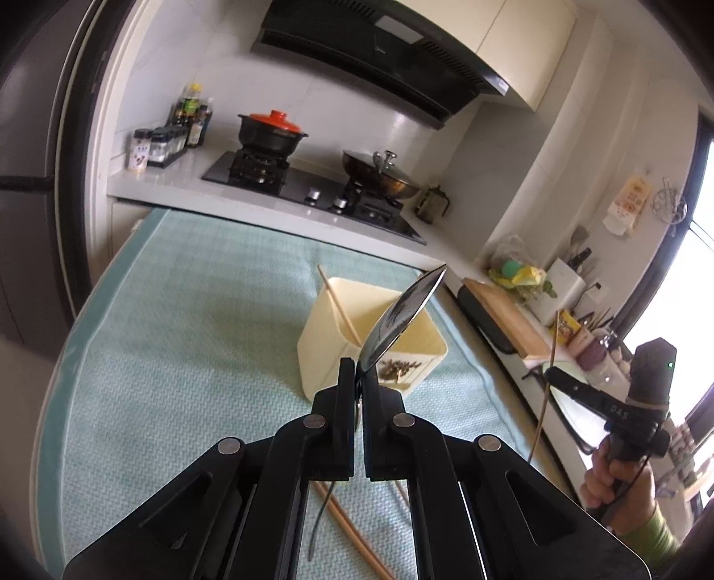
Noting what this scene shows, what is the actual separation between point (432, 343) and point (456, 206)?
99.1 cm

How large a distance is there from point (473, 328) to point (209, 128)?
1.213 meters

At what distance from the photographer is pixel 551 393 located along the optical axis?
18.59 inches

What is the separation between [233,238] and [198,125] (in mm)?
625

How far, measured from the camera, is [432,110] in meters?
0.959

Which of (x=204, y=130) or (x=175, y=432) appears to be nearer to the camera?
(x=175, y=432)

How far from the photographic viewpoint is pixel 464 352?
0.605 meters

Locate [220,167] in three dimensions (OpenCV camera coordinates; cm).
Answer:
(-41.2, -39.3, 70.9)

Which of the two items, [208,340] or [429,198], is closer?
[208,340]

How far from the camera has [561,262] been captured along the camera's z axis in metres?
0.846

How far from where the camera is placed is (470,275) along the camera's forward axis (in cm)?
89.4

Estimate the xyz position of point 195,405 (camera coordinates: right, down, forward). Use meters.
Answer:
(-0.183, 0.127, 0.262)

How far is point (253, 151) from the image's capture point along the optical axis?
2.437ft

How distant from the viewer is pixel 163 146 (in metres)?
0.532

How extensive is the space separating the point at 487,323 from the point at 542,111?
0.909 metres

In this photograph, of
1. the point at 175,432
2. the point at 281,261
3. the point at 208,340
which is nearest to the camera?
the point at 175,432

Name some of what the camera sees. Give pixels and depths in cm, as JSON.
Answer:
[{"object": "metal spoon", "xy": [402, 319], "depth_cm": 10.6}, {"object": "cream utensil holder", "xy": [330, 357], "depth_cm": 29.9}]

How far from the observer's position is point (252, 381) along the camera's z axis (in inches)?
12.70
